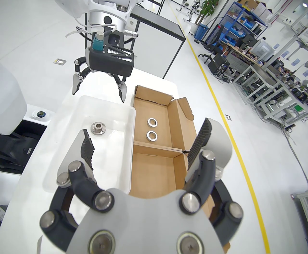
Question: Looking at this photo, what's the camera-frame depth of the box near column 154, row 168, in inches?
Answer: 17.6 in, roughly.

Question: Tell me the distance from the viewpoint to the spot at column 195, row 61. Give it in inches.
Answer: Looks like 132.4 in.

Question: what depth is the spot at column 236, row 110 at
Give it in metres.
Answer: Roughly 2.534 m from the viewpoint.

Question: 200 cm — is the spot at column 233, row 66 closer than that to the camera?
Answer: no

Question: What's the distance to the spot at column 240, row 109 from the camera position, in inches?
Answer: Around 104.3 in.

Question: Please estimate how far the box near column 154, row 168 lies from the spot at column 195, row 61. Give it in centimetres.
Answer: Around 379.4 cm.

